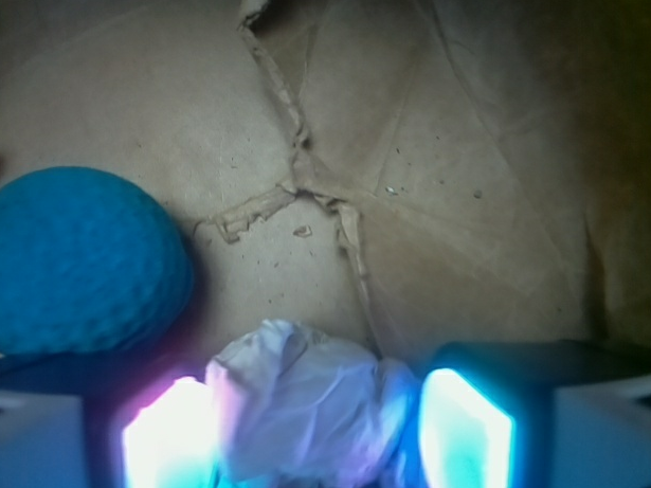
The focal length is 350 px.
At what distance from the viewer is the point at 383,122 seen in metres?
0.092

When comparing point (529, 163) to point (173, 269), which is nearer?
point (173, 269)

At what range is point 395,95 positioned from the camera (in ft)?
0.304

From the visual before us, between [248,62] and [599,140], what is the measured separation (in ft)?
0.299

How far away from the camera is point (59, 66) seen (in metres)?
0.083

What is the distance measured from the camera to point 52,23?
3.22 inches

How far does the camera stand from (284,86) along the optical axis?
82mm

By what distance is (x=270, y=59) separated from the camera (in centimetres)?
8.1

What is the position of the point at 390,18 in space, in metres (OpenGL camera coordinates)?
(0.017, 0.060, -0.092)

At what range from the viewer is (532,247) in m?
0.094

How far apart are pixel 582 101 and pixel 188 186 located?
10.0 cm

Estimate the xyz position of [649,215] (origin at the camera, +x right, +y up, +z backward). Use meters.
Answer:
(0.076, 0.007, -0.077)

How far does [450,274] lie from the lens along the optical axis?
91 millimetres

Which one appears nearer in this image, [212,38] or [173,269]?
[173,269]

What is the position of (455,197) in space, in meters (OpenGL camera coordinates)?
(0.035, 0.012, -0.094)

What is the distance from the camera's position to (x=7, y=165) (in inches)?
3.13

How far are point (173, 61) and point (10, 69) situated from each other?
0.044 m

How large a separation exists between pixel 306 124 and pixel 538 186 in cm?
6.4

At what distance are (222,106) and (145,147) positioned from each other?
2.2 centimetres

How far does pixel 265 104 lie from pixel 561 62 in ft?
0.246

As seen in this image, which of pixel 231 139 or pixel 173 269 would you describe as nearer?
pixel 173 269
